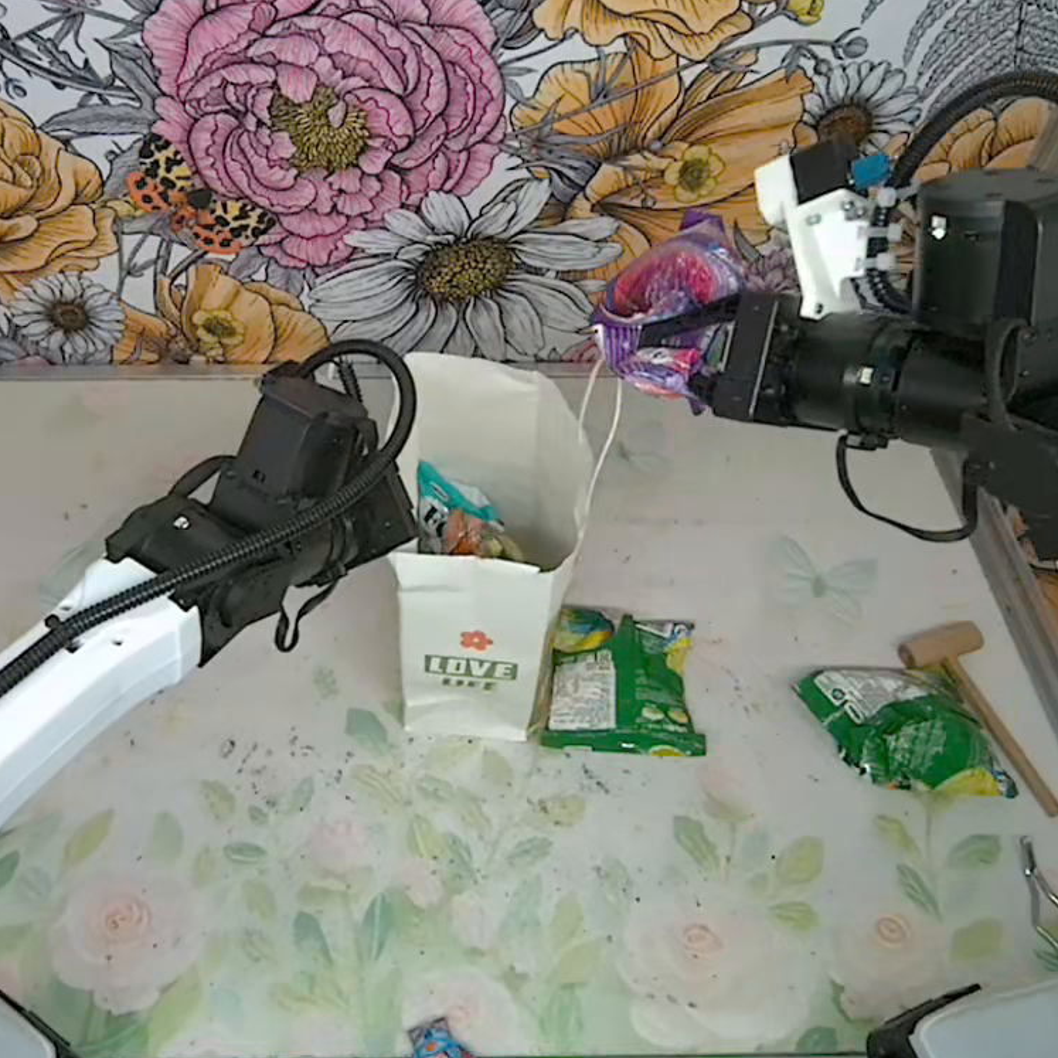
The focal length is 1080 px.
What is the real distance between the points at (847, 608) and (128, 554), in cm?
76.1
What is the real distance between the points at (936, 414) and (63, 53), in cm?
81.9
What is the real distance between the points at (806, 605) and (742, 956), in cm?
34.8
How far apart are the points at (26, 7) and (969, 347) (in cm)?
82.1
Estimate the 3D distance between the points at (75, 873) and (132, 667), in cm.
44.6
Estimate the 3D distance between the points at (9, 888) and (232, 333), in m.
0.632
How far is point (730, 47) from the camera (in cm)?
98.6
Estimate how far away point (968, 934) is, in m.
0.853
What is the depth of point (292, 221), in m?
1.119
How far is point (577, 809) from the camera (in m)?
0.910
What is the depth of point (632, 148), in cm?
106.1
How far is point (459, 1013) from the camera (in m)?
0.807
